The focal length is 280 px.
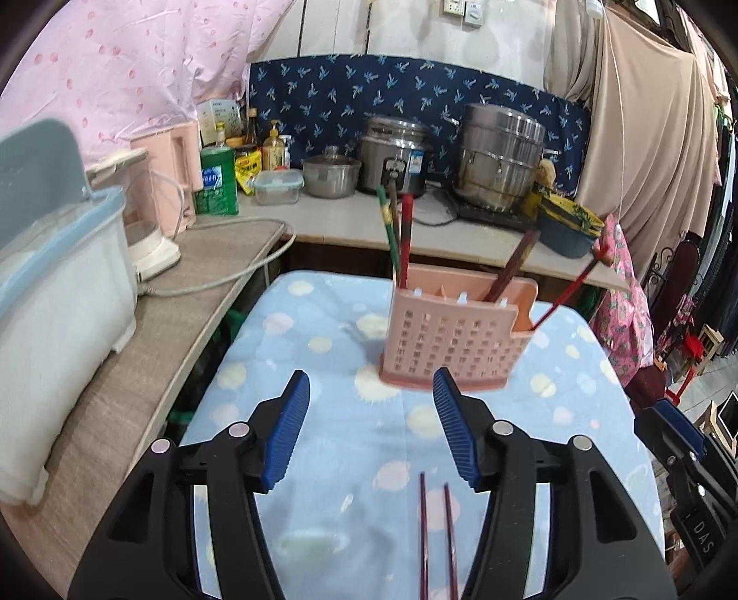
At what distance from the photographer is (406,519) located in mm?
220

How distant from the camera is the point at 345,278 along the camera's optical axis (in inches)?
21.73

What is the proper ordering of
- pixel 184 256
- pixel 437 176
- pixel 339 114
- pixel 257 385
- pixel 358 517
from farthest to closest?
pixel 437 176 → pixel 339 114 → pixel 184 256 → pixel 257 385 → pixel 358 517

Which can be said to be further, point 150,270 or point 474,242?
point 474,242

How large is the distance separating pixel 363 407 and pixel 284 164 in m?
0.904

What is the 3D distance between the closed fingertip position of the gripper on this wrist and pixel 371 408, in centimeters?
22.1

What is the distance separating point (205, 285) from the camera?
0.380 metres

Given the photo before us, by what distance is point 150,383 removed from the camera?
237 millimetres

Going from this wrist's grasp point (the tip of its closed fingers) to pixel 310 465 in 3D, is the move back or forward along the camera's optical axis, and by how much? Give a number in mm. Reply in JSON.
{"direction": "forward", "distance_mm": 131}

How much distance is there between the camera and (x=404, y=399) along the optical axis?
34.1 centimetres

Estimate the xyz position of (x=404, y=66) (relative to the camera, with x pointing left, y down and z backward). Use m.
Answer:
(-0.129, -0.865, -0.787)

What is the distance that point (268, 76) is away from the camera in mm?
824

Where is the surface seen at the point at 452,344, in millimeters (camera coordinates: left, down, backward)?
(-93, 50, -309)

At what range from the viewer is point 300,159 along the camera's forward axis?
1085 millimetres

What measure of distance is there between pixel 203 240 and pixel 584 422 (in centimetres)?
75.4

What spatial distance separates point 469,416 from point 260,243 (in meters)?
0.506

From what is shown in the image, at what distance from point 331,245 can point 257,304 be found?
0.279m

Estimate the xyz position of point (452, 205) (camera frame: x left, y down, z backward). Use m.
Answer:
(-0.283, -0.323, -0.912)

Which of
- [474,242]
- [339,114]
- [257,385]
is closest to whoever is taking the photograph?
[257,385]

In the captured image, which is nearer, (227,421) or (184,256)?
(227,421)

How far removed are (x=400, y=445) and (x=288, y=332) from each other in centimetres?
23.4

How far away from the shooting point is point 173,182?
1.353 feet

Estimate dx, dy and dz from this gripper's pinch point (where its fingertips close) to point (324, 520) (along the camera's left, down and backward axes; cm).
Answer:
(4.5, 18.2, -8.2)

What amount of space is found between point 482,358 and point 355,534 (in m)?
0.246

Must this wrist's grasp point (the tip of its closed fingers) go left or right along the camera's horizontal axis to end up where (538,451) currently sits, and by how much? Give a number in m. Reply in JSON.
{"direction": "right", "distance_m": 0.050}

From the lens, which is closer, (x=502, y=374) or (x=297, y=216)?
(x=502, y=374)

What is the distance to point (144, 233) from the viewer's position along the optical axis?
15.48 inches
